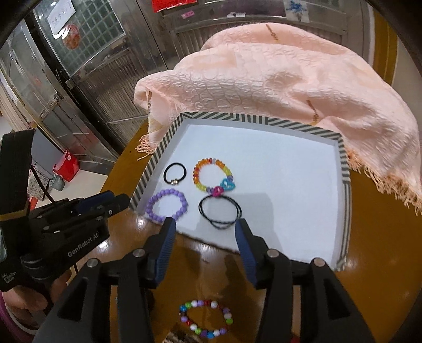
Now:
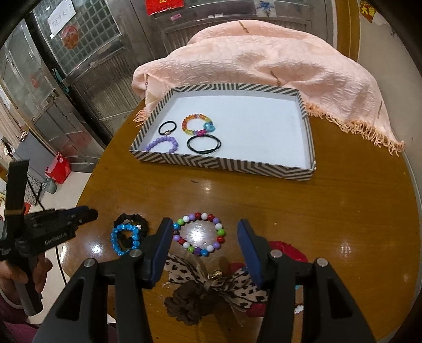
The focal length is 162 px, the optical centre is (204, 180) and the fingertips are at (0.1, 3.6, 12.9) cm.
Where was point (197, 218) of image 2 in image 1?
[206, 304]
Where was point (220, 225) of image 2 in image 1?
[229, 314]
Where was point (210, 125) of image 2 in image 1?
[229, 183]
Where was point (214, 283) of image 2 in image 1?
out of view
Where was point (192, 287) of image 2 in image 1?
out of view
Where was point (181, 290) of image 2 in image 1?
out of view
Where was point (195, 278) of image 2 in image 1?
out of view
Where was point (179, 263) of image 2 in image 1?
out of view
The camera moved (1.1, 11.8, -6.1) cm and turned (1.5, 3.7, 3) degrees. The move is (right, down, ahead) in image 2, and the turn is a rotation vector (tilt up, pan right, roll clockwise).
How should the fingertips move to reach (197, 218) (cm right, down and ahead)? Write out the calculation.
In image 1: (206, 304)
Lens distortion: too large to triangulate
Estimated depth ≈ 22.7 cm
Right of the camera = (x - centre x) · depth / focal length = (197 - 204) · 22.7 / 162 = -1.0 cm
Down from the camera = (y - centre y) · depth / focal length = (218 - 180) · 22.7 / 162 = 5.3 cm
From the fingertips = (right, down, depth) - fingertips = (-1.0, 5.3, 22.7) - (0.1, 3.6, 12.9) = (-1.1, 1.7, 9.8) cm
Would closing now pinch that exact spot? no
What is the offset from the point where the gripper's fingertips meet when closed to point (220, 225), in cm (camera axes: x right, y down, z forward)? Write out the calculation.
In image 1: (229, 314)
Lens distortion: too large to triangulate
Estimated depth ≈ 21.4 cm
Right of the camera ≈ 2.3 cm
Down from the camera ≈ 6.1 cm
From the fingertips = (right, down, depth) - fingertips = (2.3, 6.1, 21.4) - (0.1, 3.6, 12.9) = (2.2, 2.5, 8.5) cm
Would closing now pinch that exact spot? no
